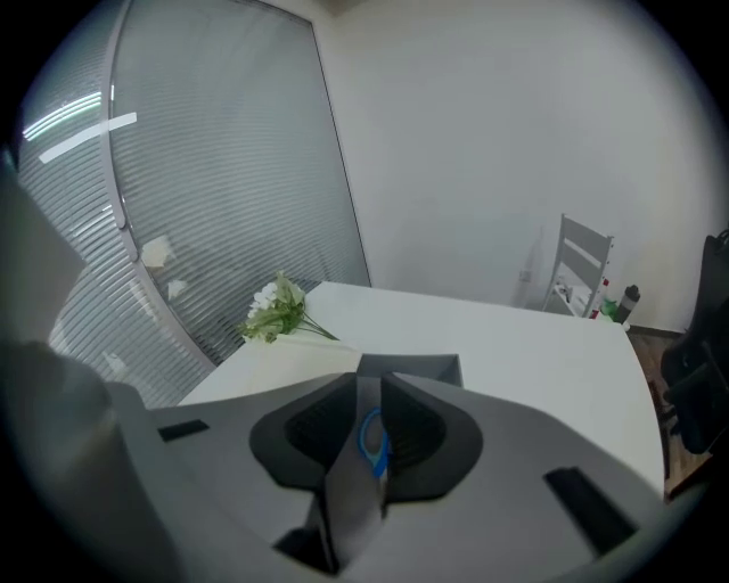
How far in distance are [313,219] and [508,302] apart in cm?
139.9

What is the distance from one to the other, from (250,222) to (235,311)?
0.352 metres

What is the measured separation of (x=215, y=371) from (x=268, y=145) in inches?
32.98

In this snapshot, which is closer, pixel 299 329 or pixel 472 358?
pixel 472 358

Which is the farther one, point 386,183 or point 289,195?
point 386,183

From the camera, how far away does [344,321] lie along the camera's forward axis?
1.185ft

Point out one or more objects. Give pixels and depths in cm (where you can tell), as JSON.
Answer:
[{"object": "white chair", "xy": [581, 268]}, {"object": "scissors", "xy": [373, 438]}, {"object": "dark grey container", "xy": [439, 368], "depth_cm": 18.6}]

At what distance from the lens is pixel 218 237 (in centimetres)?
48.4

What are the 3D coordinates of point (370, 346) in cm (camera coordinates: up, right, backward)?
(-10.0, 0.8, -29.3)

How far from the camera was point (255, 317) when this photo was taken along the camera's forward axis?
0.311 m

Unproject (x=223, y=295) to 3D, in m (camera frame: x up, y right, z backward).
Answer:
(-0.022, -0.528, -0.533)

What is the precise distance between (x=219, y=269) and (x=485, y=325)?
789 mm

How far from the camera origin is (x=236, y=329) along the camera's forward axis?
23.12 inches

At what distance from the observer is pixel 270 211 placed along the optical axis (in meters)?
0.636

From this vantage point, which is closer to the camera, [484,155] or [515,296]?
[484,155]

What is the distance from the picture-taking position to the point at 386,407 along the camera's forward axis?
0.095 m

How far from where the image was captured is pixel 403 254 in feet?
3.970

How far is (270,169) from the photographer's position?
23.04 inches
